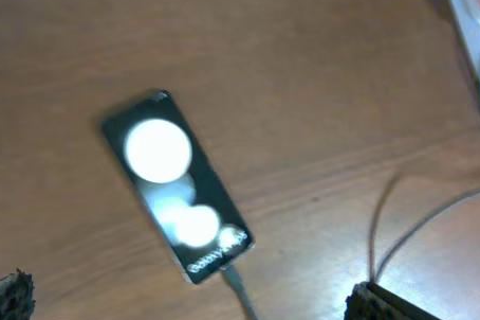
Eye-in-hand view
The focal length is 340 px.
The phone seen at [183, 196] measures 7.0 centimetres across.
